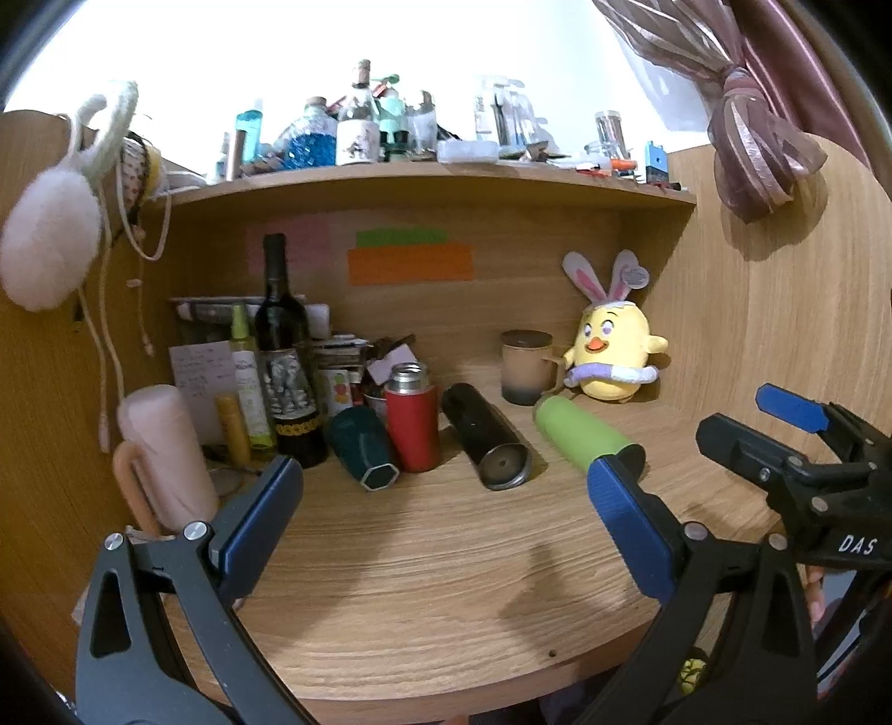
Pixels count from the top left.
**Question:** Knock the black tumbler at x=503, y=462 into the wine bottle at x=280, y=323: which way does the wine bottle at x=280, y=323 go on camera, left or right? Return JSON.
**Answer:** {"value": "left"}

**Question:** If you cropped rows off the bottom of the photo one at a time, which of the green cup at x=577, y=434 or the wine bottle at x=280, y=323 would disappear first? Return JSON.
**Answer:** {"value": "the green cup"}

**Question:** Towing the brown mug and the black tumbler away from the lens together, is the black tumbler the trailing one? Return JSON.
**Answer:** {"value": "yes"}

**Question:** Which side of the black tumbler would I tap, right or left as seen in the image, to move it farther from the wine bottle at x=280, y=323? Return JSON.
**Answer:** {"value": "left"}

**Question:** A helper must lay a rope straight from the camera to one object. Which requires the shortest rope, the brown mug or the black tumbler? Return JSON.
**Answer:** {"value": "the black tumbler"}

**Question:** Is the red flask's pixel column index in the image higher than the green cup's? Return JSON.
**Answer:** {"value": "no"}

